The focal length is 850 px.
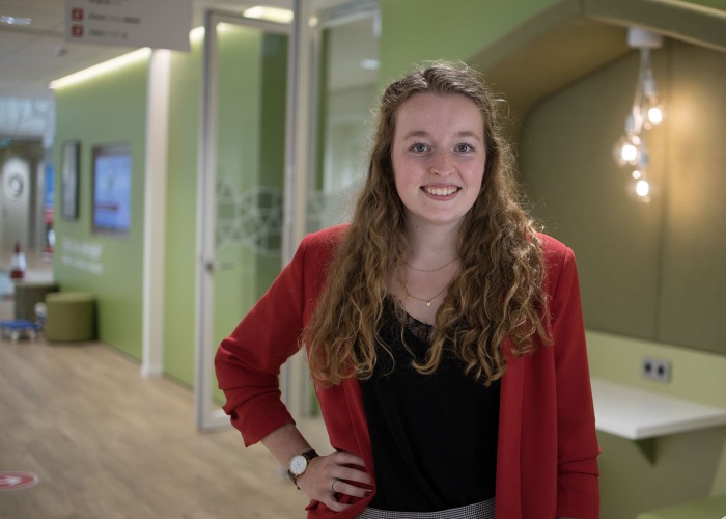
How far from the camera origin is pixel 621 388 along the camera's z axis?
3.62 metres

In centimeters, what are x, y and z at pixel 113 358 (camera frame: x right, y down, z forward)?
(-212, 84, 725)

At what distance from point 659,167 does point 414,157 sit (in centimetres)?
234

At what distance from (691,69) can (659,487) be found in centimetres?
171

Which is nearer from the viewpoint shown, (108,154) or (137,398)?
(137,398)

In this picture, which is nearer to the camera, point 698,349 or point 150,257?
point 698,349

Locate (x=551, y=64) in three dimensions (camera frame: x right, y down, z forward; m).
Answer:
(0.80, -0.83, 3.64)

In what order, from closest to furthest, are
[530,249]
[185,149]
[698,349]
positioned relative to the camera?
1. [530,249]
2. [698,349]
3. [185,149]

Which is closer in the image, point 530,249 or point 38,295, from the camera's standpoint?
point 530,249

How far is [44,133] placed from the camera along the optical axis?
4.16 metres

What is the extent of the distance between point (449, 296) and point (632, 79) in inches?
98.1

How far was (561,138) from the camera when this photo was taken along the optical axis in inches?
158

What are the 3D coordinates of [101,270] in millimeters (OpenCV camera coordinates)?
(-2359, 98, 7680)

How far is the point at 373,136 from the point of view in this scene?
1716 mm

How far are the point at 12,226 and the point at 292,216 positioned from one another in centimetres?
155

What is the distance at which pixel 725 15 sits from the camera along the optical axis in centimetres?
294

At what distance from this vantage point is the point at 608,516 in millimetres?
3734

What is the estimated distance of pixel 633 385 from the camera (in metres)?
3.71

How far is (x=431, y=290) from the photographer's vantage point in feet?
5.15

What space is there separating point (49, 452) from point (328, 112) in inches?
117

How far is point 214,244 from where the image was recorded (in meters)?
5.62

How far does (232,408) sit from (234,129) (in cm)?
414

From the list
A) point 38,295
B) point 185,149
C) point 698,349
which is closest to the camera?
point 698,349
